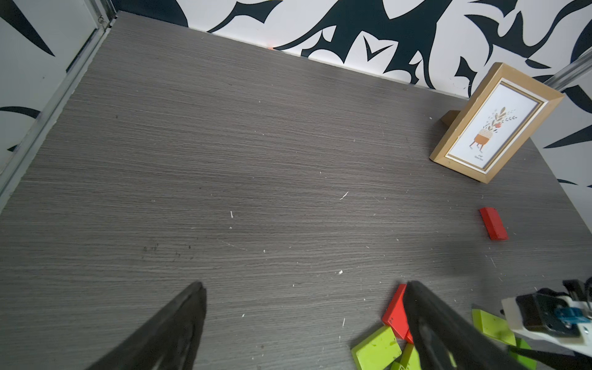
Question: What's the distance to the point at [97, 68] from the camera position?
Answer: 345 mm

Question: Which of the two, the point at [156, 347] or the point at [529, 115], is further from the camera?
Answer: The point at [529, 115]

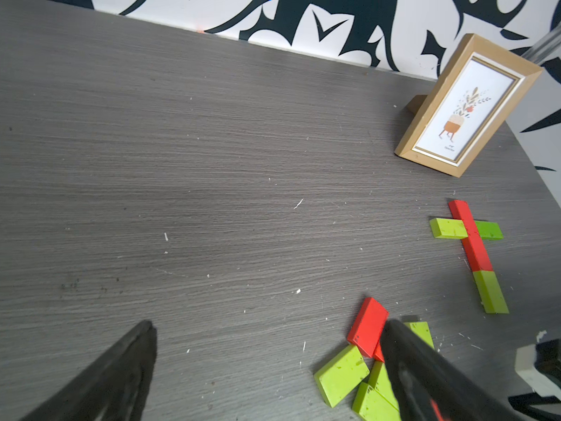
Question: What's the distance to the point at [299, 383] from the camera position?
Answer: 269 mm

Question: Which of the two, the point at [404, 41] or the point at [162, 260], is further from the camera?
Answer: The point at [404, 41]

